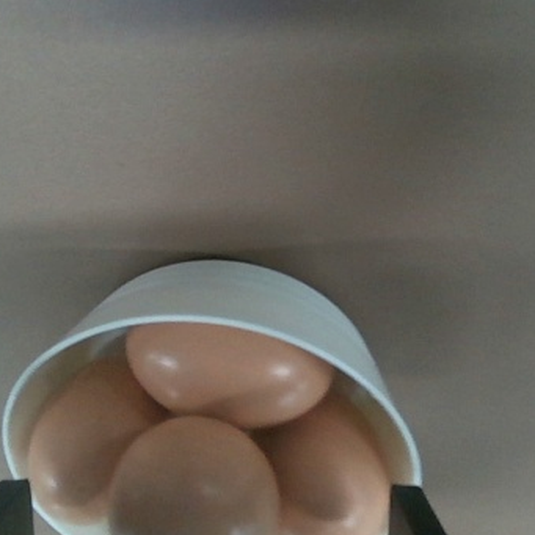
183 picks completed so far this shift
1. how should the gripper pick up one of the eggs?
gently, with low grip force
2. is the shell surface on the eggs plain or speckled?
plain, smooth and slightly shiny
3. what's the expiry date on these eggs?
can't tell from the photo
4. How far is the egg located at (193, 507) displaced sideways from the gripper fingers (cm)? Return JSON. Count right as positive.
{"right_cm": -0.4}
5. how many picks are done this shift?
183 picks have been completed so far this shift.
